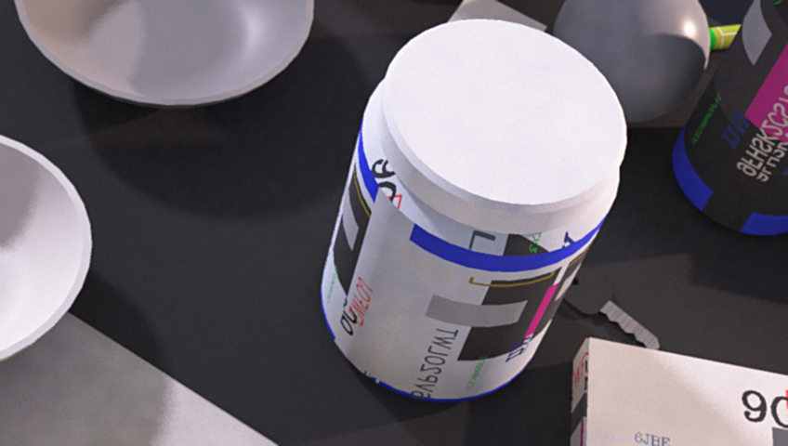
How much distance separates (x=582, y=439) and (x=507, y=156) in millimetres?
125

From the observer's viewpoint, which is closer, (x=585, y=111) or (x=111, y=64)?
(x=585, y=111)

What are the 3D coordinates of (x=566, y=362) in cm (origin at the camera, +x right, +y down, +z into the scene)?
(6.6, 5.4, 53.3)

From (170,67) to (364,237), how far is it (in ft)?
0.529

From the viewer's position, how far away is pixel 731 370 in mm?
523

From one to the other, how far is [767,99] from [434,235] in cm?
16.9

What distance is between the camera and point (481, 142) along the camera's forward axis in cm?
42.7

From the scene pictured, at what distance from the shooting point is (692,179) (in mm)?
578

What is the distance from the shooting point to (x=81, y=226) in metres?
0.493

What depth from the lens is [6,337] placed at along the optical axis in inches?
19.11

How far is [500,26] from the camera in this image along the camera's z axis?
458 millimetres

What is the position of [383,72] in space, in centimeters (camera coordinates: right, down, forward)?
(-0.5, -6.6, 60.3)

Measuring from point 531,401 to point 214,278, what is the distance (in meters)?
0.129

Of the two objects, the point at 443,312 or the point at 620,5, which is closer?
the point at 443,312

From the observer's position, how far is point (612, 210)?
581 mm

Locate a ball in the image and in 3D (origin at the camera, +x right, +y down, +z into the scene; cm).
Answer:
(640,49), at (10.0, -7.0, 56.0)

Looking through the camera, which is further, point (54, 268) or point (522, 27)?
point (54, 268)

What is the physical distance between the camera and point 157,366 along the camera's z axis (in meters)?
0.500
